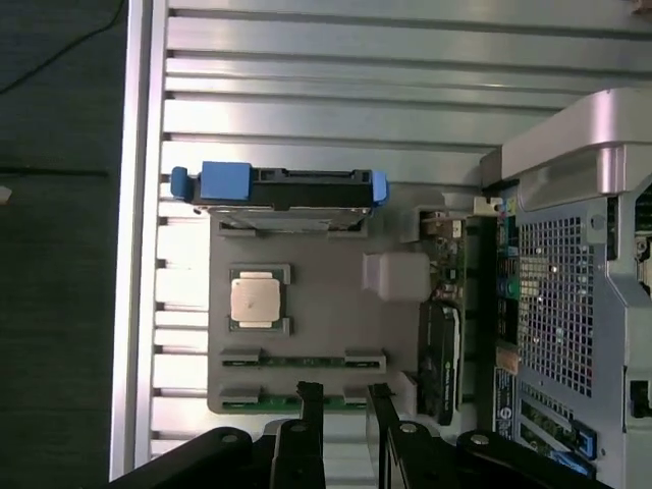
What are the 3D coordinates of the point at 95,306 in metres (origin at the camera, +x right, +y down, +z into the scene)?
(-0.693, 0.171, 1.199)

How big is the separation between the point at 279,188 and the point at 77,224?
1226 mm

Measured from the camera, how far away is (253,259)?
36.7 cm

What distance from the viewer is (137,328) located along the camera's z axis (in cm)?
37.7

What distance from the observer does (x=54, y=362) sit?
1.19 metres

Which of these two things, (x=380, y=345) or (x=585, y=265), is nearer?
(x=585, y=265)

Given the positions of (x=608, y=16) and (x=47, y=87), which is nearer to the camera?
(x=608, y=16)

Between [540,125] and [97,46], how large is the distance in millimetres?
1405

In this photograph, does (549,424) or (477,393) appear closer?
(549,424)

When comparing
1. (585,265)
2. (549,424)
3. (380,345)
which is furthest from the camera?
(380,345)

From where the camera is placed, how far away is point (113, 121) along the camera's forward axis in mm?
1224

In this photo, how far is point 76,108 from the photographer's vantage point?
1228mm

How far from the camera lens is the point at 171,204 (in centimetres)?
37.6

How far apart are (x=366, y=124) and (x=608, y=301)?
0.815 feet

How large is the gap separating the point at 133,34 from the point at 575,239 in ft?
1.35

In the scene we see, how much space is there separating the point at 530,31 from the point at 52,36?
56.23 inches

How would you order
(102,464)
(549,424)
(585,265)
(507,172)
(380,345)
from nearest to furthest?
1. (585,265)
2. (549,424)
3. (507,172)
4. (380,345)
5. (102,464)

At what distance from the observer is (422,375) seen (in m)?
0.34

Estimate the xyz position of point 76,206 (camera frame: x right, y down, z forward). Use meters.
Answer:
(-0.756, -0.131, 1.211)

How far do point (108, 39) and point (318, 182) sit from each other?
136.7 centimetres

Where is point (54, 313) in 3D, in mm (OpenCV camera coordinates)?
(-817, 193, 1198)

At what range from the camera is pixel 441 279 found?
32.0 centimetres

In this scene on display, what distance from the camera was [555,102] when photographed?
0.39 m
